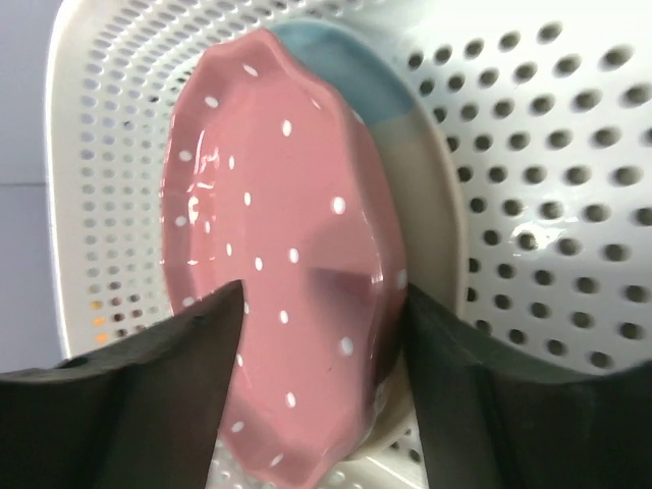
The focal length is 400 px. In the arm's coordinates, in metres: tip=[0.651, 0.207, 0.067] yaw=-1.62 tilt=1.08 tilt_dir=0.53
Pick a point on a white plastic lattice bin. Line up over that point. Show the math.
White plastic lattice bin: at (537, 91)
Where the gripper would land: (322, 291)
Offset right in the picture ≈ 0.064 m
Offset up in the picture ≈ 0.066 m
Picture right, in the arm's axes = (cos(yaw), sin(yaw)) = (cos(-1.62), sin(-1.62)) = (-0.049, -0.999)
Picture up, in the arm's axes = (-sin(yaw), cos(yaw)) = (0.999, -0.049)
Move = offset right × picture right + offset up × picture up = 0.064 × (-0.049, -0.999) + 0.066 × (0.999, -0.049) = (0.063, -0.067) m
Target = tip + move = (0.651, 0.207) + (0.063, -0.067) = (0.714, 0.140) m
Length of the move = √(0.063² + (-0.067)²) = 0.092 m
Already lined up (within 0.02 m)? 0.092 ≥ 0.02, so no
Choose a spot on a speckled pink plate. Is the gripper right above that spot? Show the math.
Speckled pink plate: at (275, 191)
Where the gripper would land: (322, 291)
Offset right in the picture ≈ -0.032 m
Offset up in the picture ≈ 0.039 m
Picture right, in the arm's axes = (cos(yaw), sin(yaw)) = (cos(-1.62), sin(-1.62)) = (-0.049, -0.999)
Picture up, in the arm's axes = (-sin(yaw), cos(yaw)) = (0.999, -0.049)
Move = offset right × picture right + offset up × picture up = -0.032 × (-0.049, -0.999) + 0.039 × (0.999, -0.049) = (0.041, 0.030) m
Target = tip + move = (0.651, 0.207) + (0.041, 0.030) = (0.692, 0.237) m
Length of the move = √(0.041² + 0.030²) = 0.051 m
Lined up (within 0.02 m)? 0.051 ≥ 0.02, so no
